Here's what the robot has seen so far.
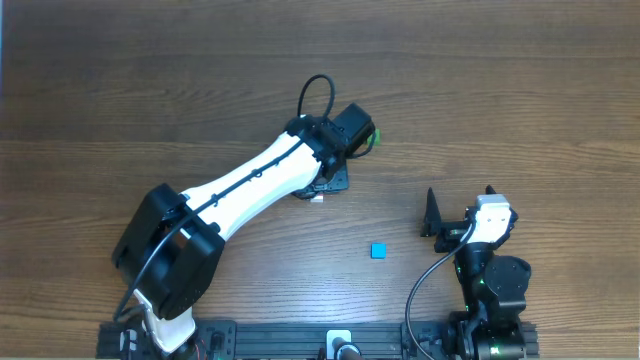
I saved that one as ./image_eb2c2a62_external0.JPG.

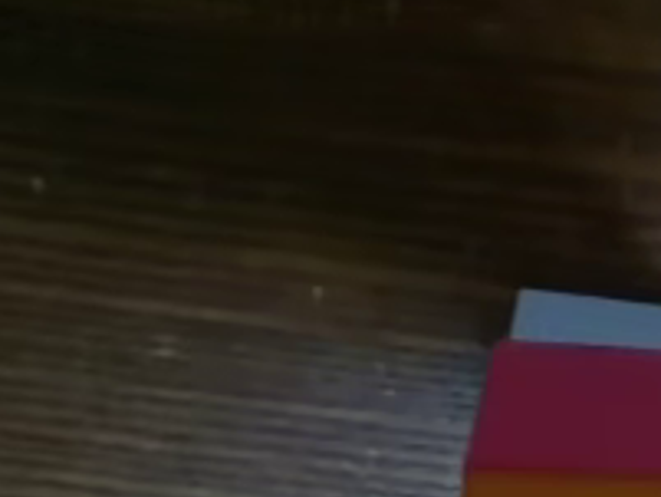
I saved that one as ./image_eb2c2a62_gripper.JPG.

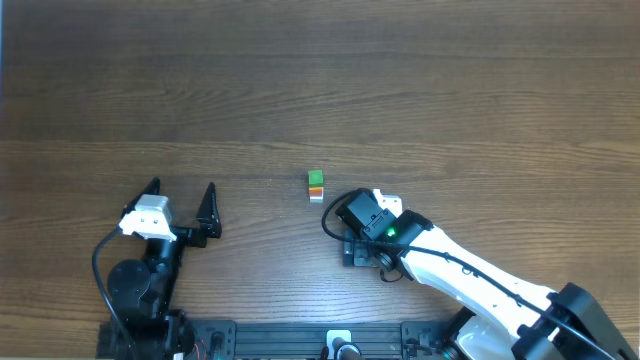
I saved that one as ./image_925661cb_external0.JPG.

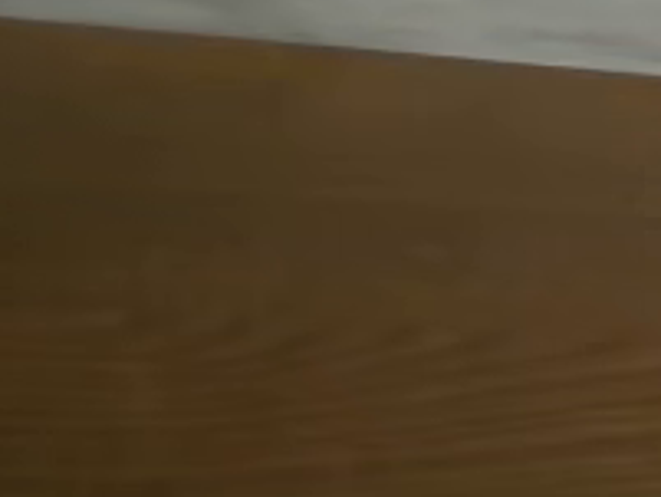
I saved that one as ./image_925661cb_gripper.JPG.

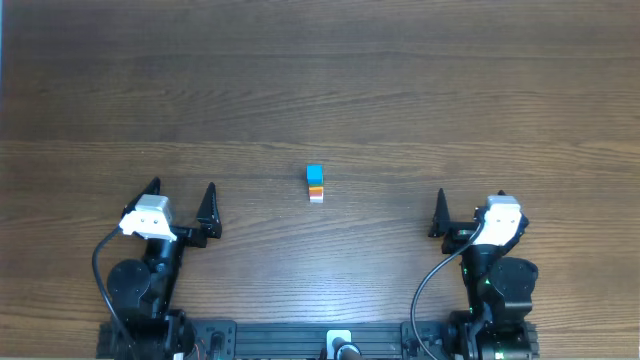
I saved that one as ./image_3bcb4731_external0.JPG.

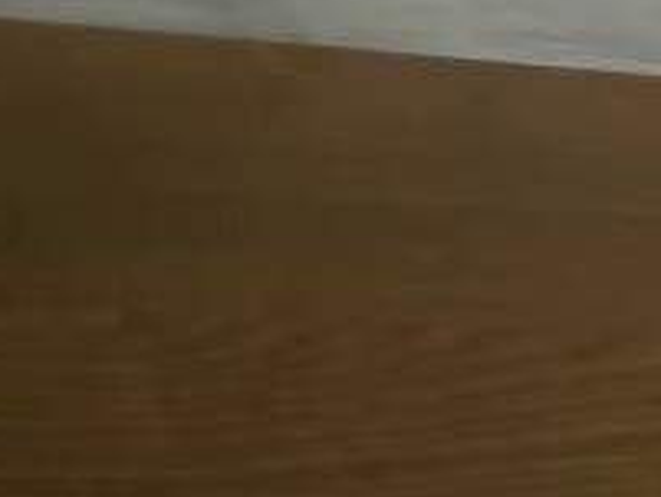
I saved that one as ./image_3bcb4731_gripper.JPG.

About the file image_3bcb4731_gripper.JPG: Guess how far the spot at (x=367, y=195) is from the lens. 0.506m
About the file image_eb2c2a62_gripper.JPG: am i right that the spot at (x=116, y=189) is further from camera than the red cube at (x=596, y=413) yes
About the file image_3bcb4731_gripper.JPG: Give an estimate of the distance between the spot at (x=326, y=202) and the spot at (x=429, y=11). 0.190m
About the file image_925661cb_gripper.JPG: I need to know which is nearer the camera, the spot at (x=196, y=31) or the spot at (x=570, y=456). the spot at (x=570, y=456)
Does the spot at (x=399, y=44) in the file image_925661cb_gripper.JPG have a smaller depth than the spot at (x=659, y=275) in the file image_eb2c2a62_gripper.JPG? no
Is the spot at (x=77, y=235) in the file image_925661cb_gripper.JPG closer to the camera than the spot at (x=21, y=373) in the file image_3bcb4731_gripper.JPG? no
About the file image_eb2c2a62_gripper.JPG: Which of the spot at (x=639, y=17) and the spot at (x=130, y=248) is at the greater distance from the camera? the spot at (x=130, y=248)
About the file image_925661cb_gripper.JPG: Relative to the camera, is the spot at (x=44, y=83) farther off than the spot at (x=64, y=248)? yes
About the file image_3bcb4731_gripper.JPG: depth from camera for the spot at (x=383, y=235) 0.478m
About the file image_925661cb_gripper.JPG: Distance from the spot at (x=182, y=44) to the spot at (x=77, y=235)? 0.208m
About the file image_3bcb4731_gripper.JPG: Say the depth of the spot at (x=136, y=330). 0.423m
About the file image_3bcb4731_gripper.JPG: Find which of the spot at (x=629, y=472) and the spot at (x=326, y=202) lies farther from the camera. the spot at (x=326, y=202)
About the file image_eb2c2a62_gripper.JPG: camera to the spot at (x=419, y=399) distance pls 0.159m
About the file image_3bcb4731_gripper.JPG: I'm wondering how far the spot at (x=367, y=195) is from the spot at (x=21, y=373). 0.171m
